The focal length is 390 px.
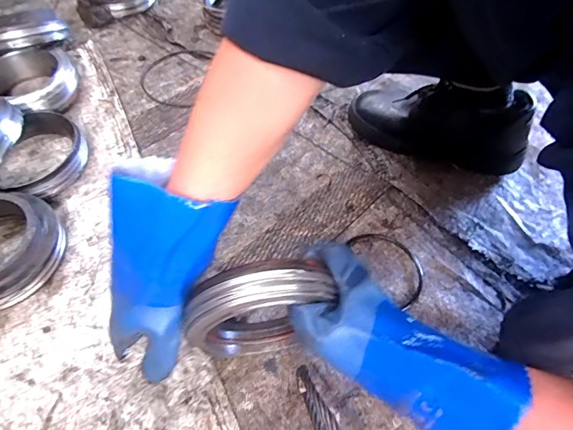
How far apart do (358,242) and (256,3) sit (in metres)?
0.360

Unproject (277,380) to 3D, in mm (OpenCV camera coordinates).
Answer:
(-10, 182, 431)

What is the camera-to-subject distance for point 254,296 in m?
0.324

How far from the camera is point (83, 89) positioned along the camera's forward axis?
67.2cm

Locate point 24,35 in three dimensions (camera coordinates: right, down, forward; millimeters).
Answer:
(-426, -291, 628)

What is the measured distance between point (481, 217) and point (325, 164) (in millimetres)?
232

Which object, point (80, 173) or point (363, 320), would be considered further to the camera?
point (80, 173)

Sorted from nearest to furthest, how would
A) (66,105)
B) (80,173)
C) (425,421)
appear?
(425,421), (80,173), (66,105)

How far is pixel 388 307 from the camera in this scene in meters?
0.342

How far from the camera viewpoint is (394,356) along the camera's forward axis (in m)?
0.316

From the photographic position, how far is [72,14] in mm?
816

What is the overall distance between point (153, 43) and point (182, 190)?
0.576 m

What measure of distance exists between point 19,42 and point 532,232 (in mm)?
833

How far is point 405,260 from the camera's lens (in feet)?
1.707

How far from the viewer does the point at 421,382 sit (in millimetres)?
305

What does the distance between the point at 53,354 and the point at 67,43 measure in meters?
0.573

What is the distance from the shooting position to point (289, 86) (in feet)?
0.880

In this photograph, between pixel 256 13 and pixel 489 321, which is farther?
pixel 489 321

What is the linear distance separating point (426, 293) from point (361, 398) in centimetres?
15.3

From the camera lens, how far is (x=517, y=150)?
1.881 ft

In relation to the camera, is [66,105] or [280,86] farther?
[66,105]

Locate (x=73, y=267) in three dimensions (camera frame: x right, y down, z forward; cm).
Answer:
(-27.1, 6.7, 49.5)

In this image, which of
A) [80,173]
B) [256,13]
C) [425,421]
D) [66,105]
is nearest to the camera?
[256,13]
